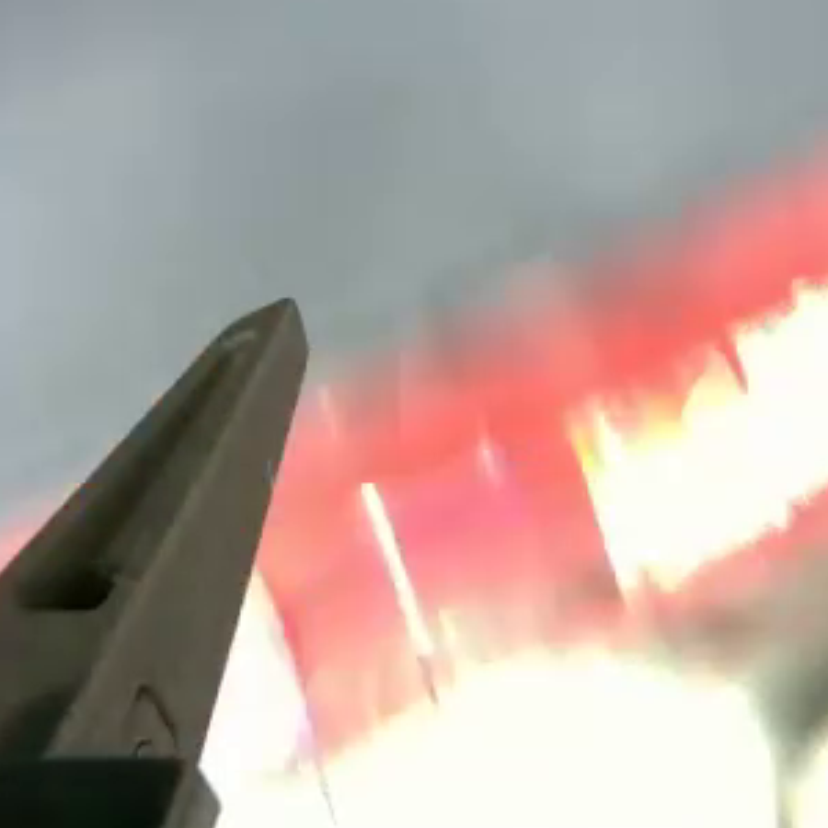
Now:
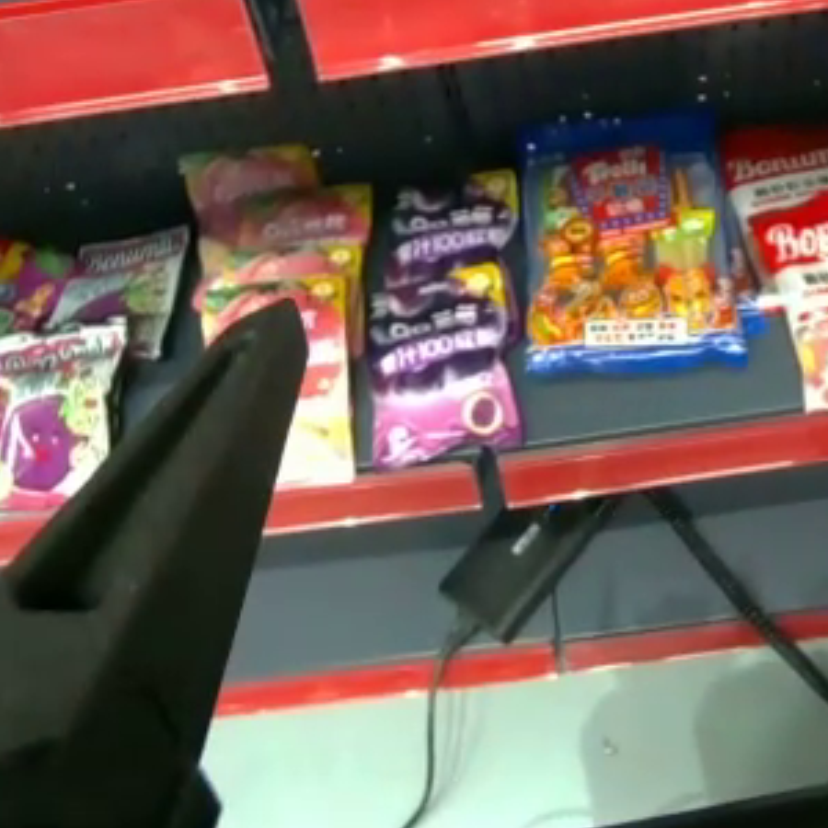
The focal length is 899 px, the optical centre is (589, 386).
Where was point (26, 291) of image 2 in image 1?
out of view
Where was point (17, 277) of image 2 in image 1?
out of view
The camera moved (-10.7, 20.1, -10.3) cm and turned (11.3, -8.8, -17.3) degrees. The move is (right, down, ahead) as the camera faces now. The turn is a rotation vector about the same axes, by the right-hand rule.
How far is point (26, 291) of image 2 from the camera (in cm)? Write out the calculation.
Match in image 1: out of view, so can't triangulate
Depth ≈ 78.3 cm
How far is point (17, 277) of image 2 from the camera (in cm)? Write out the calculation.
Match in image 1: out of view, so can't triangulate
Depth ≈ 78.9 cm
